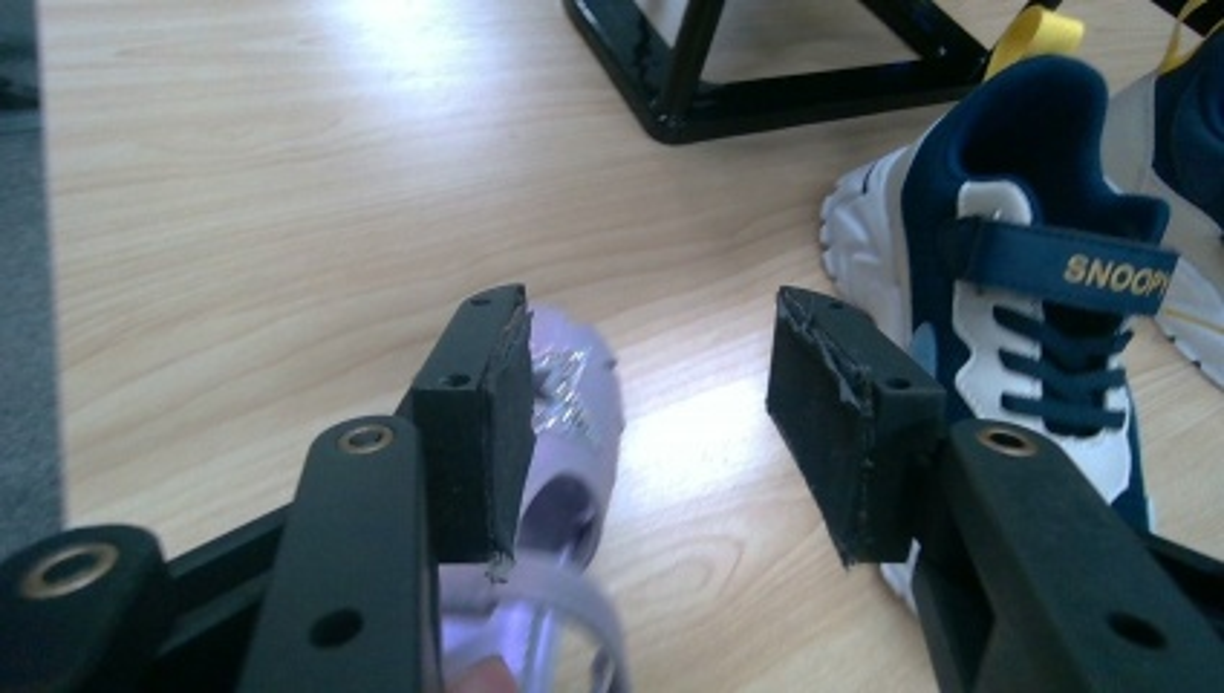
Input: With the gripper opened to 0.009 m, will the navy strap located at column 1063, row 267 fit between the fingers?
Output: no
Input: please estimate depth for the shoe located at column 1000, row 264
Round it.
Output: It's roughly 19 cm from the lens.
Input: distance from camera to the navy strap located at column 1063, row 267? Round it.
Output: 18 cm.
